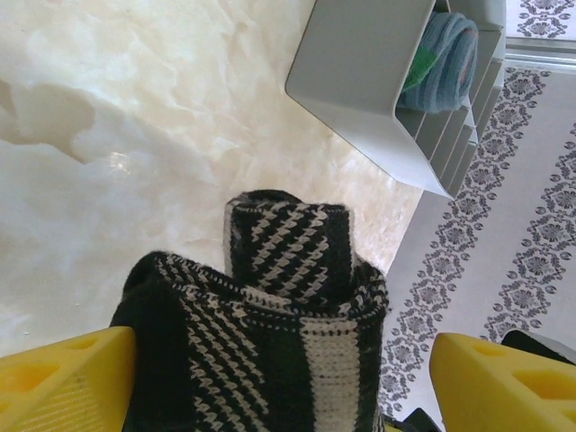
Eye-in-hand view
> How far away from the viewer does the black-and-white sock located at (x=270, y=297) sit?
0.077 m
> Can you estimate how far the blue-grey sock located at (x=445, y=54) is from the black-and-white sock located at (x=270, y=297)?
0.198 m
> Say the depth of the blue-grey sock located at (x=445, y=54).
0.206 m
